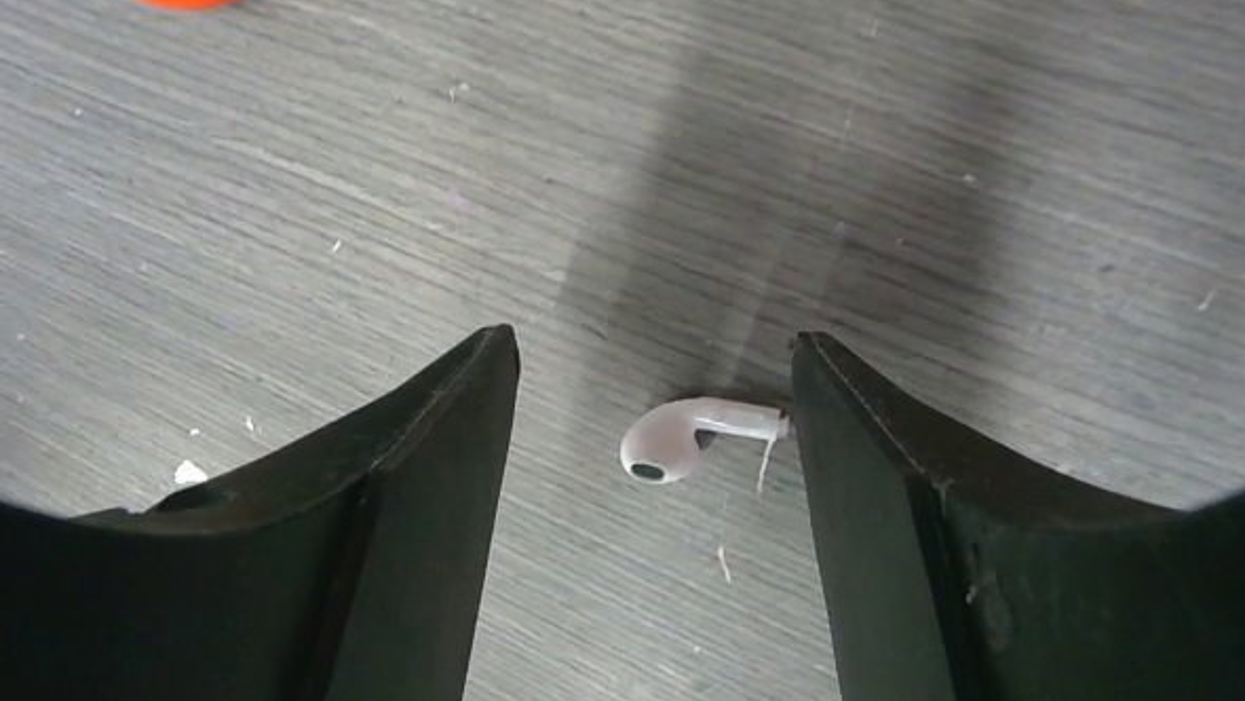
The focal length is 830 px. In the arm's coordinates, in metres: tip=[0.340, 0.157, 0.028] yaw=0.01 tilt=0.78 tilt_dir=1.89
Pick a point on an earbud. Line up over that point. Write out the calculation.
Earbud: pixel (659, 450)
Where the gripper would land: (678, 326)
Offset right in the picture ~ -0.001 m
Offset up in the picture ~ -0.022 m
Picture right, in the arm's axes = (cos(yaw), sin(yaw)) = (cos(0.01), sin(0.01)) = (1.000, 0.010)
Picture up, in the arm's axes = (-sin(yaw), cos(yaw)) = (-0.010, 1.000)
Move = offset right * picture right + offset up * picture up = -0.001 * (1.000, 0.010) + (-0.022) * (-0.010, 1.000) = (-0.001, -0.022) m
Target = tip + move = (0.340, 0.157) + (-0.001, -0.022) = (0.339, 0.135) m
Distance to move = sqrt((-0.001)**2 + (-0.022)**2) = 0.022 m
Lined up to begin with (within 0.02 m)? 0.022 >= 0.02, so no
